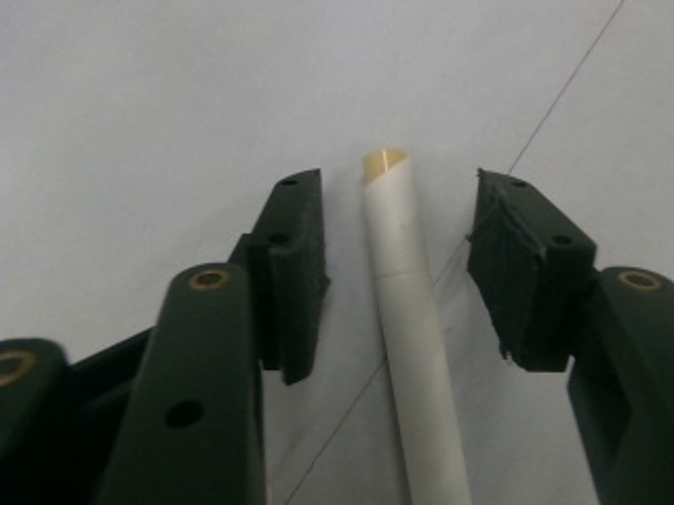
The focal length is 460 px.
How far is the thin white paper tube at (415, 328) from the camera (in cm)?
10.0
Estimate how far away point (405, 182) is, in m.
0.10
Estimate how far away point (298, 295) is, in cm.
7.1
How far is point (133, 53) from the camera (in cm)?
10.9
